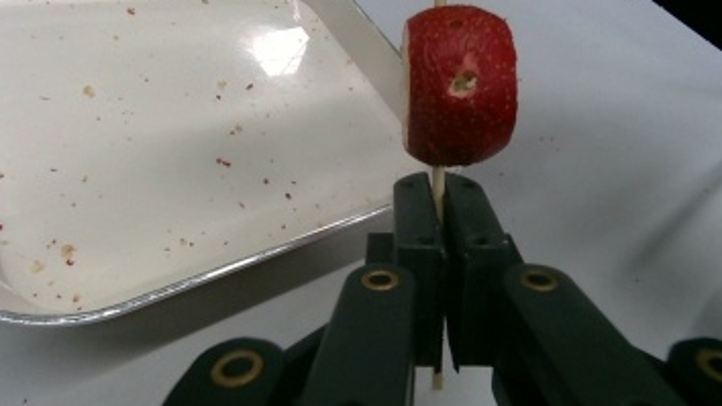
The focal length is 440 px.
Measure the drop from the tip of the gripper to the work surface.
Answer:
around 0.037m
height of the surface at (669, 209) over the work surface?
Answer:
around 0.000m
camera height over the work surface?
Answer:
around 0.123m
